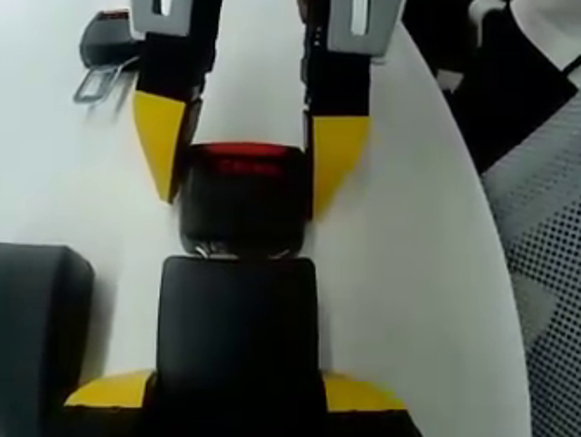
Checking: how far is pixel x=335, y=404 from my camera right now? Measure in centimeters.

8.7

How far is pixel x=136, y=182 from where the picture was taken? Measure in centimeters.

16.0

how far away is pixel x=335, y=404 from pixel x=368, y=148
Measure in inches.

5.2

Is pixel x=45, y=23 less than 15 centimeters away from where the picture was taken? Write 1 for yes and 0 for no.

0

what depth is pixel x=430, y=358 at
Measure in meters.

0.137

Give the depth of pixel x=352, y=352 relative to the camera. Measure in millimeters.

135

